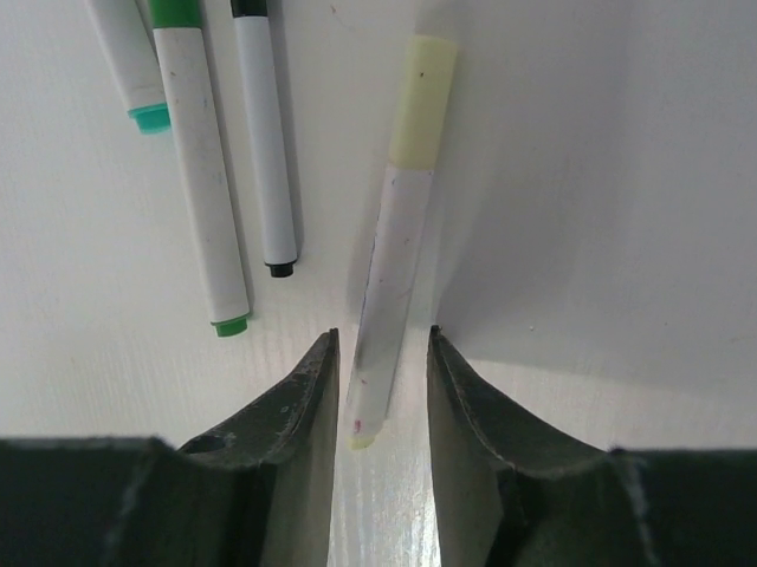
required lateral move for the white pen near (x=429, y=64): right
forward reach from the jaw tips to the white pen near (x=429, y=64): 3.7 centimetres
